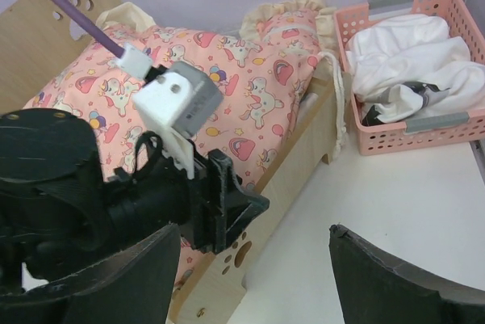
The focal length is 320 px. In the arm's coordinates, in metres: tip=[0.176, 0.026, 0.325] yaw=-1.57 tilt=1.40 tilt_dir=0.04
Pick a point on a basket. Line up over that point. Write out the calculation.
Basket: at (428, 141)
Going straight down, the gripper lands at: (311, 319)
Error right in the picture ≈ 0.204 m
Error up in the picture ≈ 0.249 m
Picture right, in the arm's axes = (cos(yaw), sin(yaw)) = (cos(-1.57), sin(-1.57)) = (0.001, -1.000)
Picture up, in the arm's axes = (-sin(yaw), cos(yaw)) = (1.000, 0.001)
Move = error right × picture right + error up × picture up = 0.204 × (0.001, -1.000) + 0.249 × (1.000, 0.001) = (0.249, -0.204) m
Goal = tip + move = (0.176, 0.026) + (0.249, -0.204) = (0.425, -0.178) m
Distance to move = √(0.249² + (-0.204)²) = 0.322 m
Lined up before moving (within 0.02 m)? 0.322 ≥ 0.02, so no
